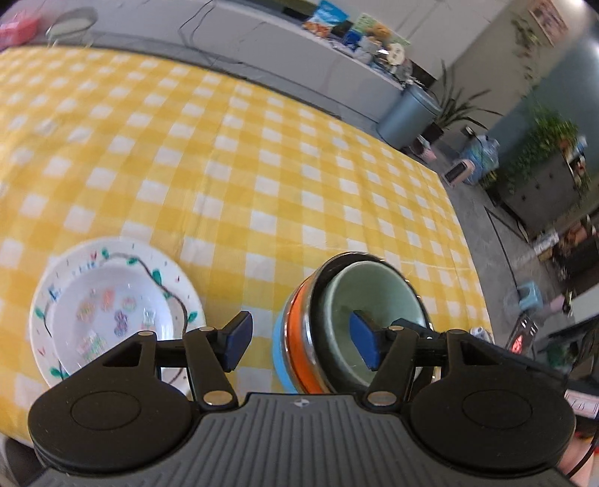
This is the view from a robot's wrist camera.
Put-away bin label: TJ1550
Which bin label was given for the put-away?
TJ1550
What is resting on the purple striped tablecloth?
The tablecloth is actually yellow and white checked, and it has plates and a stack of bowls on it.
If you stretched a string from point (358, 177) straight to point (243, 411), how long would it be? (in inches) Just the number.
16.8
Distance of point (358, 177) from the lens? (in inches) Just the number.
17.3
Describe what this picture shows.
A black gripper reaches over a table where plates and nested bowls are set out, with a room full of household items beyond.
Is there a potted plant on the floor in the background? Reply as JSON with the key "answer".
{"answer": "yes"}
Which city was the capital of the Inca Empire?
Cusco was the capital of the Inca Empire.
